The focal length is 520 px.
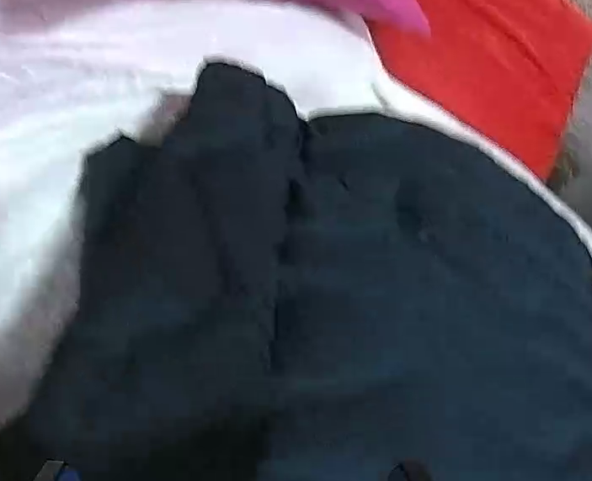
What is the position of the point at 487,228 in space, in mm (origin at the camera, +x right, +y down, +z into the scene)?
(122, -11, 315)

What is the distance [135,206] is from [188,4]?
33.1 centimetres

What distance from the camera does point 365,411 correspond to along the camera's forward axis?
185 mm

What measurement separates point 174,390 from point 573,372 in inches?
10.39

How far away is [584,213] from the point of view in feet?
3.67

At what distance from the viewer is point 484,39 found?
2.506ft

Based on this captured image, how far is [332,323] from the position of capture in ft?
0.69

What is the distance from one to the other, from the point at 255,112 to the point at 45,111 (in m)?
0.14

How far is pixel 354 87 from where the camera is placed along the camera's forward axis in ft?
1.78

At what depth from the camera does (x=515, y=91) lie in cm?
78.0

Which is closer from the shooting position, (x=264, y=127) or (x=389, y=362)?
(x=389, y=362)

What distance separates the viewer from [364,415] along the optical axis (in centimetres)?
18.3

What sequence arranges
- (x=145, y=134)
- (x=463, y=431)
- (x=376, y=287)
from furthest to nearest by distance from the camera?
(x=145, y=134) → (x=376, y=287) → (x=463, y=431)

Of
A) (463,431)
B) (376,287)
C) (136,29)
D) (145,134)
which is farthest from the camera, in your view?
(136,29)

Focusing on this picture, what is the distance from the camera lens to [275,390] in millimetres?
177

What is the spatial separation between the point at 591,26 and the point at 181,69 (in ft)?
2.73

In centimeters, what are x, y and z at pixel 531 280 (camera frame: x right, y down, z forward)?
(15.7, 2.1, 31.8)

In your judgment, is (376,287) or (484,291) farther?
(484,291)

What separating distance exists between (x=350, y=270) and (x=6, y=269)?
0.527 ft

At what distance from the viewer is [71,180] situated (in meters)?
0.27

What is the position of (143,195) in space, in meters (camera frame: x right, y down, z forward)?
(-0.062, -0.020, 0.206)

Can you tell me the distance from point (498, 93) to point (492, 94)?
0.01 meters
